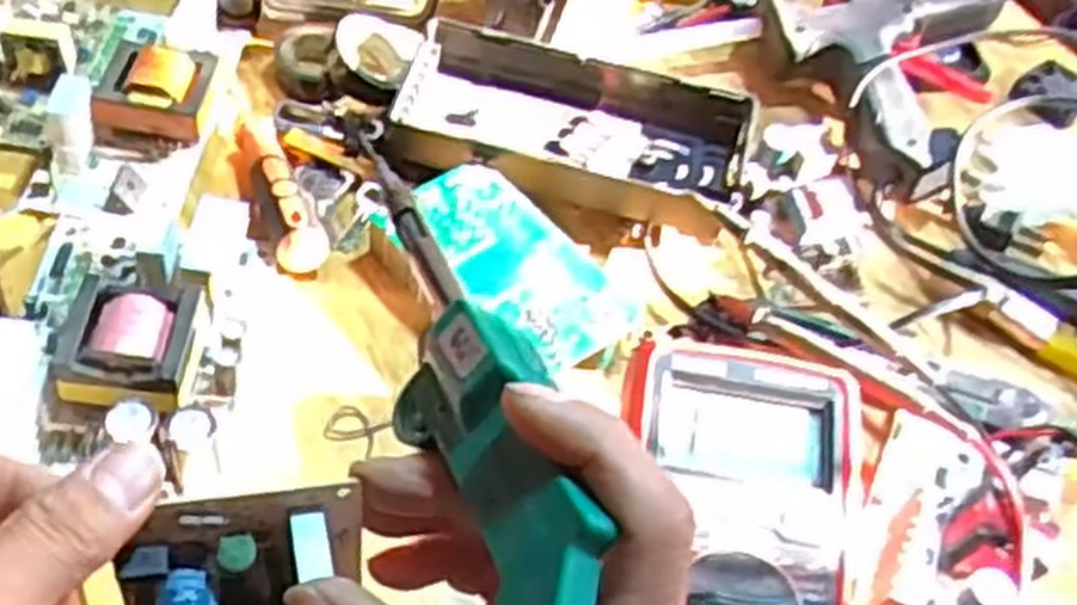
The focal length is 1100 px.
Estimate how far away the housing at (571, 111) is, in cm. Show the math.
Opposite edges: (400, 85), (744, 173)
Actual span ~ 18.7 cm
Span in the image = sqrt((744 - 400)**2 + (173 - 85)**2) = 355 px
Depth = focal length * actual span / span in the image = 1100 * 18.7 / 355 = 57.9 cm
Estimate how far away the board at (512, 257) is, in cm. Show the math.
Opposite edges: (427, 180), (612, 346)
Actual span ~ 11.9 cm
Span in the image = sqrt((612 - 427)**2 + (346 - 180)**2) = 249 px
Depth = focal length * actual span / span in the image = 1100 * 11.9 / 249 = 52.6 cm
